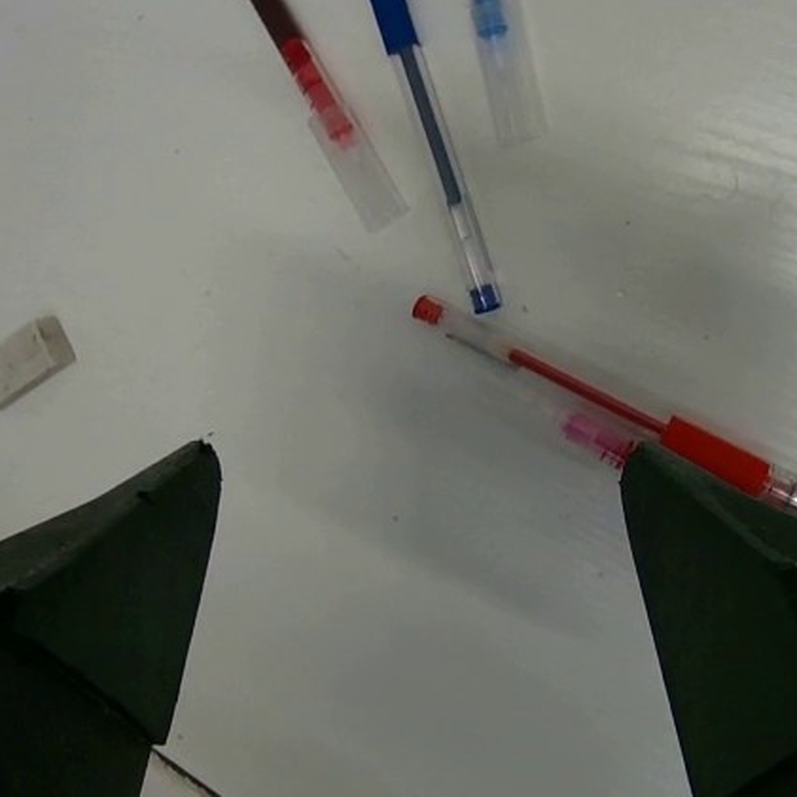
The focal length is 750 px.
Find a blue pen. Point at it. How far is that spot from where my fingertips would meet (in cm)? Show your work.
Where the fingertips would meet: pixel (420, 460), depth ≈ 14.9 cm
Blue pen: pixel (510, 78), depth ≈ 21.5 cm
Ahead = object depth − fingertip depth = 21.5 − 14.9 = 6.6 cm
Right of the fingertips ≈ 2.5 cm
Down from the fingertips ≈ -10.1 cm
Total distance = √(ahead² + right² + down²) = √(6.6² + 2.5² + (-10.1)²) = 12.3 cm
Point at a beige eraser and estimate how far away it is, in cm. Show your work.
Location: (35, 353)
Edge pixels: (2, 342), (32, 386)
Size in pixels = √((32 − 2)² + (386 − 342)²) = 53 px
True size ≈ 2.2 cm
Depth = focal length × true size / size in pixels = 750 × 2.2 / 53 = 31.1 cm
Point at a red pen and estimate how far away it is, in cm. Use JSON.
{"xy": [375, 199], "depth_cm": 23.5}
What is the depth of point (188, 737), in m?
0.306
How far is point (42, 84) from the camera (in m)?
0.286
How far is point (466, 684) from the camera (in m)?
0.253
